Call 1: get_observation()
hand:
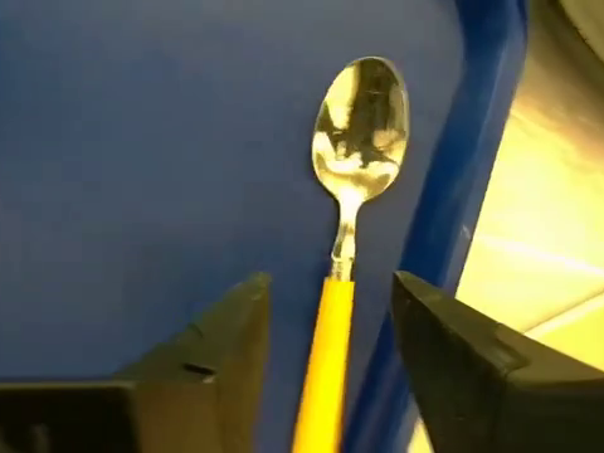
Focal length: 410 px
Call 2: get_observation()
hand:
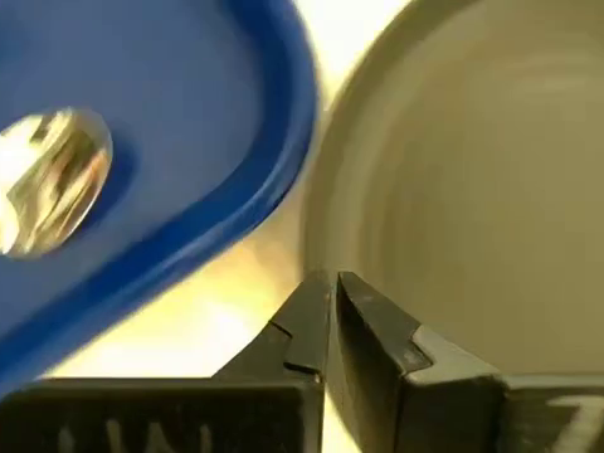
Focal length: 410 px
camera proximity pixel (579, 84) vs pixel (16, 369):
Pixel (16, 369).
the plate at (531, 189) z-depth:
194 millimetres.
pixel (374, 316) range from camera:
78 millimetres.
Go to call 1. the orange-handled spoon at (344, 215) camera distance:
203 millimetres.
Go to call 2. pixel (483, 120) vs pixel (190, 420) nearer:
Pixel (190, 420).
